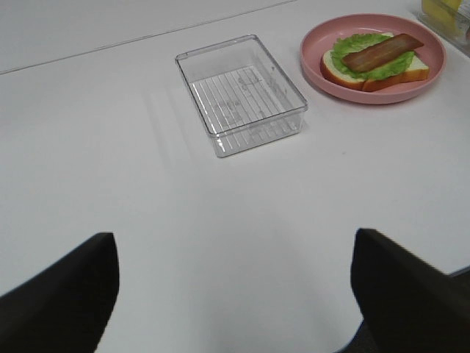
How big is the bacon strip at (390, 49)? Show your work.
Physical span ≈ 11.7 cm
Edges: (347, 66), (416, 39)
Apparent span = √((416 − 347)² + (66 − 39)²) = 74 px
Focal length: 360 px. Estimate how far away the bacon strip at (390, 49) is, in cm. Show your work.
Depth = focal length × physical span ÷ apparent span = 360 × 11.7 ÷ 74 = 56.9 cm
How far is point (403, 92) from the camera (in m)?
0.491
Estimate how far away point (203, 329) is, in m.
0.340
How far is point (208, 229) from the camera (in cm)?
40.8
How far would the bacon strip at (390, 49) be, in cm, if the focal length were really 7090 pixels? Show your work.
Depth = focal length × physical span ÷ apparent span = 7090 × 11.7 ÷ 74 = 1121.0 cm
